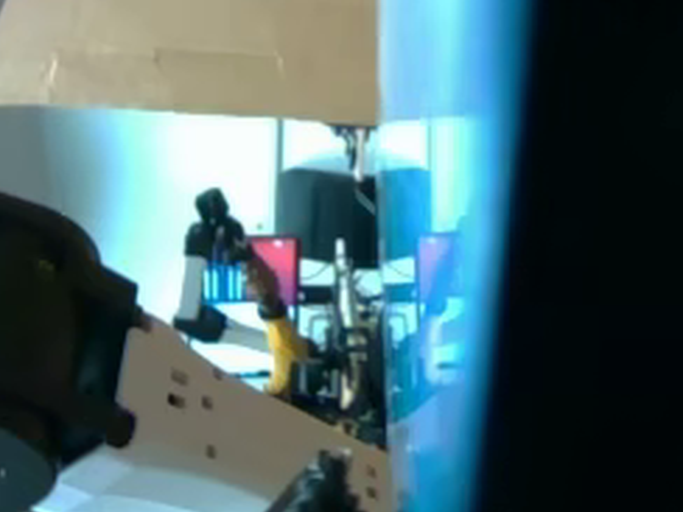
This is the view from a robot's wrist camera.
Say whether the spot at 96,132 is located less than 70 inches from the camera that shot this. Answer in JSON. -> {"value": false}
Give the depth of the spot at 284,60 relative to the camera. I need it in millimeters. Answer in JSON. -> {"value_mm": 917}
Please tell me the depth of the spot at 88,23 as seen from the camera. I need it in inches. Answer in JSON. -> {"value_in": 36.2}
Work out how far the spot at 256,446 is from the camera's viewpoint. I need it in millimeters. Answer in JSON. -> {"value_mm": 375}
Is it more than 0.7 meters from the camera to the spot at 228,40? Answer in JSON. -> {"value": true}
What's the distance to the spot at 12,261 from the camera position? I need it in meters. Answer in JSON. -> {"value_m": 0.323}
